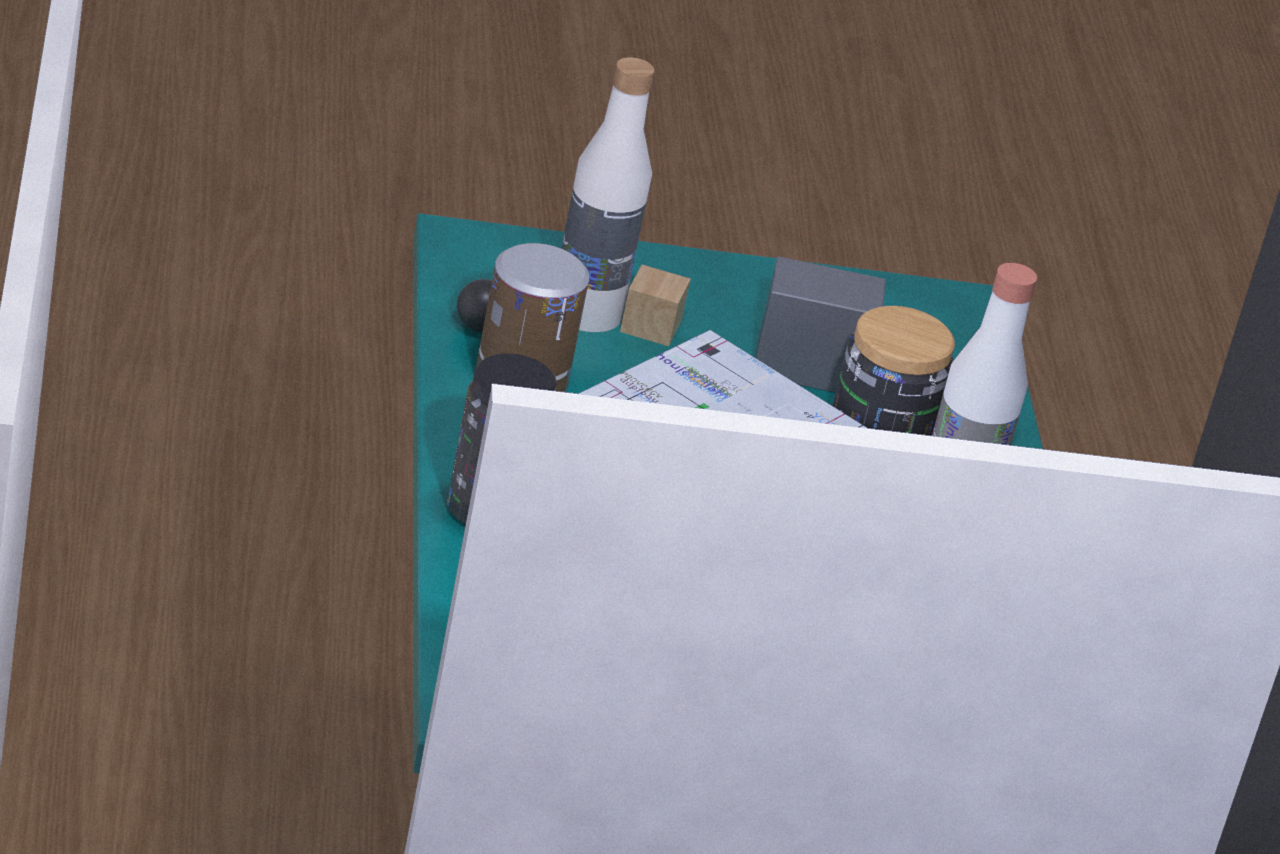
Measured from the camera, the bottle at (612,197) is 2.98 metres away.
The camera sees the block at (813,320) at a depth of 3.01 metres.
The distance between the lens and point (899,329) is 2.90 metres.
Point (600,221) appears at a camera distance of 3.00 metres.
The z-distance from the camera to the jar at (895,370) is 2.87 metres.
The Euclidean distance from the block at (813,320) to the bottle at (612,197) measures 0.19 metres.
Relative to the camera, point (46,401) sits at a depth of 4.28 metres.
